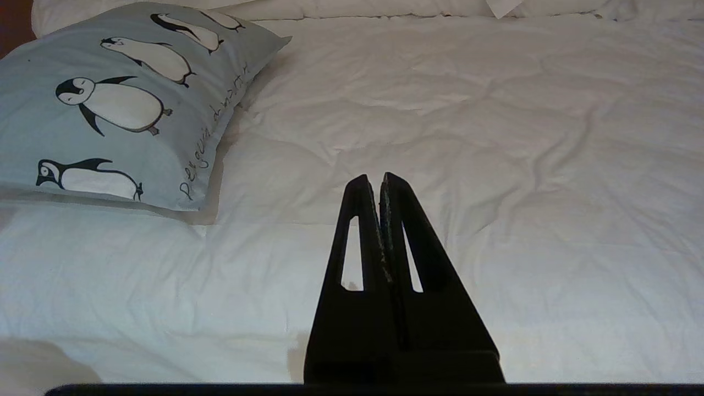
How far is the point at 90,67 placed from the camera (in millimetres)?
442

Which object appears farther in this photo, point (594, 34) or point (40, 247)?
point (594, 34)

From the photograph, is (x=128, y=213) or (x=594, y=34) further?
(x=594, y=34)

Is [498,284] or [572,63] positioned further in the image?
[572,63]

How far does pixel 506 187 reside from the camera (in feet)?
1.655

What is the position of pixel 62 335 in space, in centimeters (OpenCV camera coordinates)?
(-30.9, 14.2, 37.5)

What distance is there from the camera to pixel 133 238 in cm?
43.1

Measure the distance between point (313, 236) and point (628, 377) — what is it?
0.360 m

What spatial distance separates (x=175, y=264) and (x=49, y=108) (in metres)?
0.228

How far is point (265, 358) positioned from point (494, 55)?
834 millimetres

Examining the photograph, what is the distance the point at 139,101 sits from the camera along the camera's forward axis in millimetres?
427

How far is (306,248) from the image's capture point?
42.0 centimetres

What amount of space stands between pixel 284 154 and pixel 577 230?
41.8cm

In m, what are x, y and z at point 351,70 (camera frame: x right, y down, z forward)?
(-0.010, -0.287, 0.790)

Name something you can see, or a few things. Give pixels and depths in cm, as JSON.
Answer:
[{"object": "pillow", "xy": [109, 99], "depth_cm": 41.7}]

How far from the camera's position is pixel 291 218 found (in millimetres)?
454

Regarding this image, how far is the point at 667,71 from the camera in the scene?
79.5cm

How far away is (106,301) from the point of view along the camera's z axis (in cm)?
38.5
